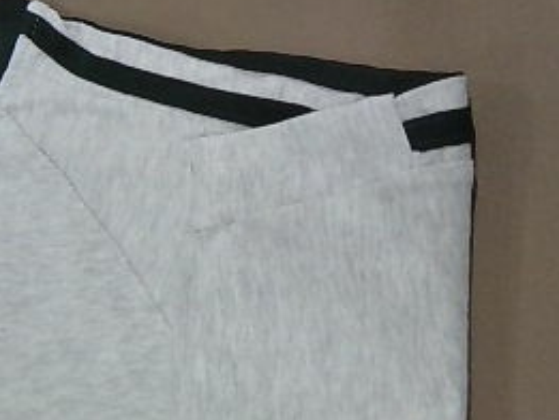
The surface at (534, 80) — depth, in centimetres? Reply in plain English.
The estimated depth of the surface at (534, 80) from the camera is 32.6 cm.

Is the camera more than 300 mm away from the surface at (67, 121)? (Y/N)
Y

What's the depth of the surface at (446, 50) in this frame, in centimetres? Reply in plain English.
In camera coordinates, the surface at (446, 50) has a depth of 34.5 cm.

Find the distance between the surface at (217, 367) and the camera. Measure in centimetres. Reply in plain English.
The distance from the camera to the surface at (217, 367) is 35.8 cm.

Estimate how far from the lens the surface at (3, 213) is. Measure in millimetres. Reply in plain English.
From the viewpoint of this photo, the surface at (3, 213) is 425 mm away.

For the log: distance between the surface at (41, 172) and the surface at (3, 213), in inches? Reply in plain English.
The actual distance between the surface at (41, 172) and the surface at (3, 213) is close to 1.0 in.

